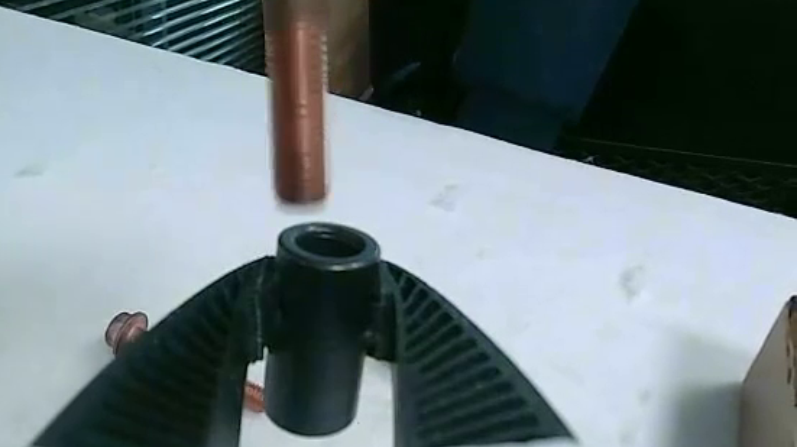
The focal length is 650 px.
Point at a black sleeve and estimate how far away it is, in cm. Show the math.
Pixel: (323, 323)
Opposite edges: (309, 436), (332, 225)
Size in the image = sqrt((332 - 309)^2 + (436 - 225)^2) = 212 px
True size: about 4.3 cm
Distance = focal length * true size / size in the image = 650 * 4.3 / 212 = 13.2 cm
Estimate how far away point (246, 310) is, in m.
0.12
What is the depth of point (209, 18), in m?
1.09
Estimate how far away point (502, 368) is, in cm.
9.9
